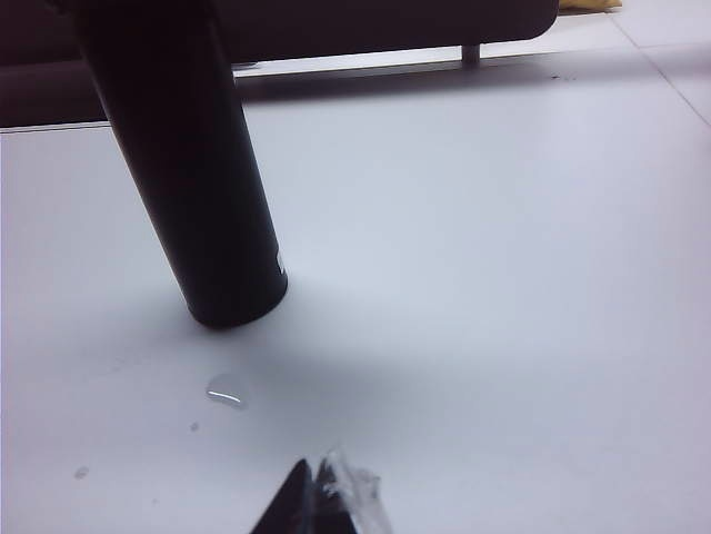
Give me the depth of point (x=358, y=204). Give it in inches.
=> About 15.9 in.
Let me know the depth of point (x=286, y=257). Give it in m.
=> Its depth is about 0.358 m.
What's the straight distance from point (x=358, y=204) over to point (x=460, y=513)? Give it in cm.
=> Close to 25.4 cm.
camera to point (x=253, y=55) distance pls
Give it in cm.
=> Roughly 68.4 cm from the viewpoint.
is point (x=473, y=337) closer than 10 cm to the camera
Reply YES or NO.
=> NO
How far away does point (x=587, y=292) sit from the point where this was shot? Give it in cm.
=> Maybe 29.3 cm.
